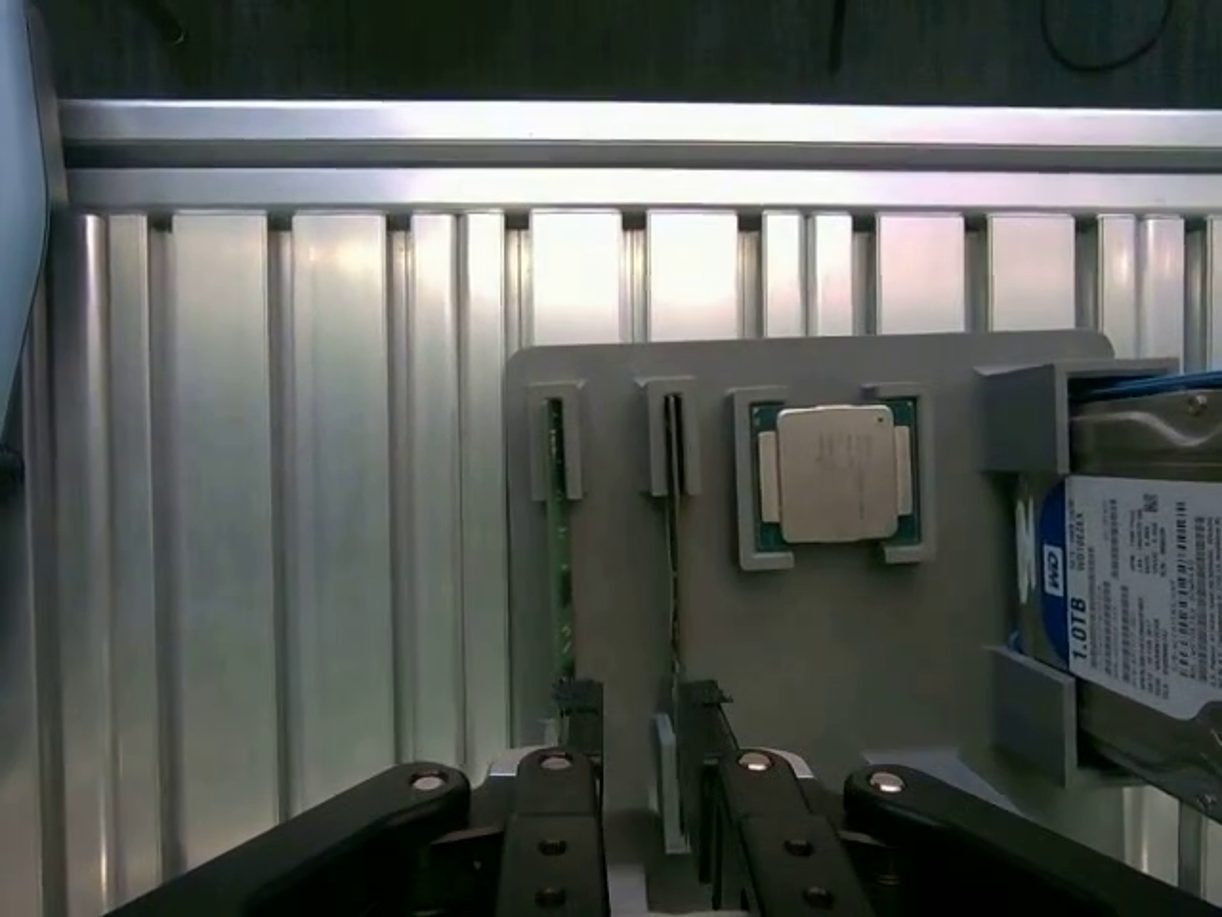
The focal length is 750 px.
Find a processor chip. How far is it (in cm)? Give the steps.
Position in the image: (837, 457)
Opposite edges: (835, 405), (841, 541)
Size in the image = √((841 − 835)² + (541 − 405)²) = 136 px
Physical size ≈ 4.3 cm
Distance = focal length × physical size / size in the image = 750 × 4.3 / 136 = 23.7 cm
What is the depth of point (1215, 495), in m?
0.170
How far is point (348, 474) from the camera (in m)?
0.254
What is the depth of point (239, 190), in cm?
25.0
